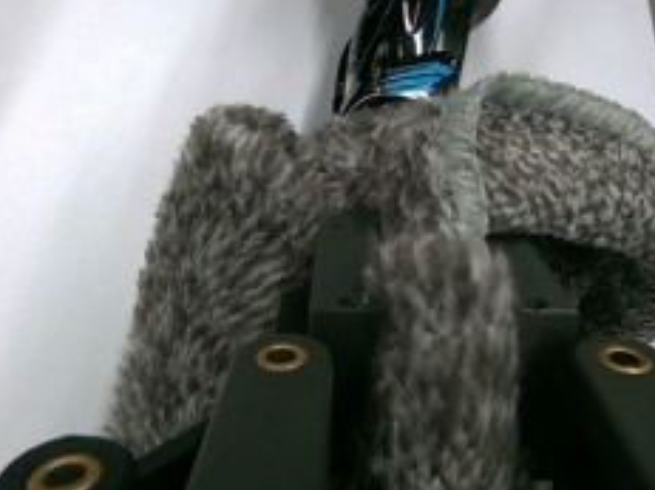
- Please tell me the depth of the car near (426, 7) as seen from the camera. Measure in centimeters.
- The car near (426, 7) sits about 17.7 centimeters away.
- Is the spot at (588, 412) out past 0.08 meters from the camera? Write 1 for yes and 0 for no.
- 0
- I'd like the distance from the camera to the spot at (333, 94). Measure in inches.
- Roughly 8.5 inches.
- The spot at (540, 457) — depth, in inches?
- 2.9 inches.
